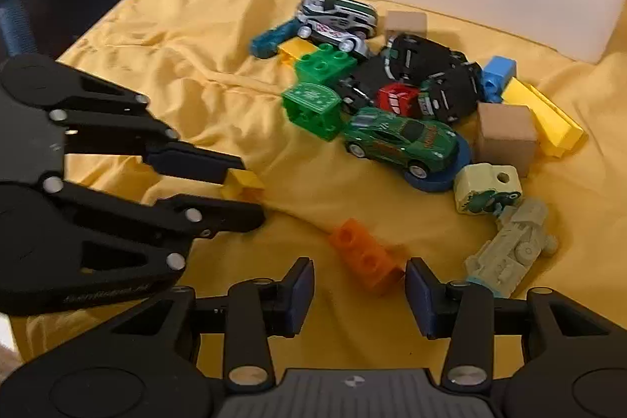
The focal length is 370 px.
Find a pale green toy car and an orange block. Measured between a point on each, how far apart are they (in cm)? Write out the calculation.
Pale green toy car: pixel (509, 249), depth ≈ 15.4 cm
Orange block: pixel (369, 255), depth ≈ 16.0 cm
Offset across the image ≈ 6.2 cm
Depth offset = 16.0 - 15.4 = 0.6 cm
Total distance = √(offset across the image² + depth offset²) = √(6.2² + 0.6²) = 6.2 cm
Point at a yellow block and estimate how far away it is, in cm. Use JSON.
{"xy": [243, 186], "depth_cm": 18.3}
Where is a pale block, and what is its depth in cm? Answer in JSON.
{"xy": [484, 188], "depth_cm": 16.7}
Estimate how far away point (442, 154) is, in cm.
17.7
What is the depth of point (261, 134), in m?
0.223
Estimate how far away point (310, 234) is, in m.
0.181
